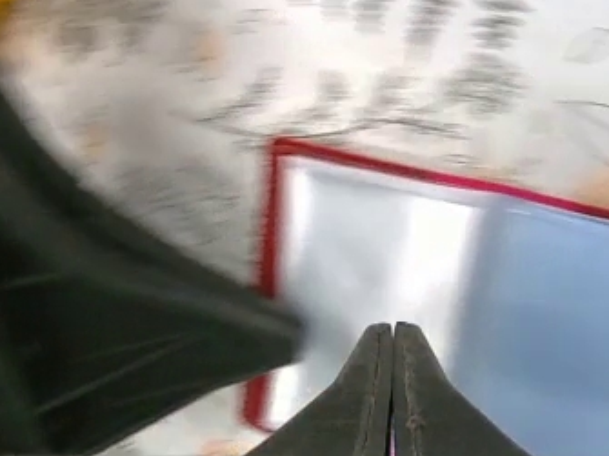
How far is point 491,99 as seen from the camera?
0.20 metres

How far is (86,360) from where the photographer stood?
0.655ft

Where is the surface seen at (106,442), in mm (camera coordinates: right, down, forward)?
(-56, 61, 209)

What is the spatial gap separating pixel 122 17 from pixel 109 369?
0.13m

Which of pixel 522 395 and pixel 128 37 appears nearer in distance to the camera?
pixel 522 395

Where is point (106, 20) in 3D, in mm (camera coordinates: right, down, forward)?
(-70, -74, 269)

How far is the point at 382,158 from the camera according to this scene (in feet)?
0.72

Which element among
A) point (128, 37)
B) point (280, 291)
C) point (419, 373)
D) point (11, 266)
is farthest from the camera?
point (128, 37)

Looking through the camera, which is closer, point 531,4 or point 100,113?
point 531,4

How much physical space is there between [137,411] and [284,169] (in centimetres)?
8.7

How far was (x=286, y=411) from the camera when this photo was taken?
0.25 metres

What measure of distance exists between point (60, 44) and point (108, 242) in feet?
0.39

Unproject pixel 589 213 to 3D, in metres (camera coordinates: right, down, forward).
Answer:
(0.079, -0.004, 0.189)

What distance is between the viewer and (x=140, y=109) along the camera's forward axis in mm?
266

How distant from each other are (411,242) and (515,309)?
0.124 feet

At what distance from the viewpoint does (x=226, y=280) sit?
0.22 meters

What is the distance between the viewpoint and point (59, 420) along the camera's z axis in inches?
7.97

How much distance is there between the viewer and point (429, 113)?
20.9 cm

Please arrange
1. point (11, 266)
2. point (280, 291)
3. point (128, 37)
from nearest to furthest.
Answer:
point (11, 266)
point (280, 291)
point (128, 37)

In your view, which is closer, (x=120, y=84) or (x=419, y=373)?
(x=419, y=373)

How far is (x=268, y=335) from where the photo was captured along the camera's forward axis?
221 mm

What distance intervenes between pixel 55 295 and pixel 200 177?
0.08m
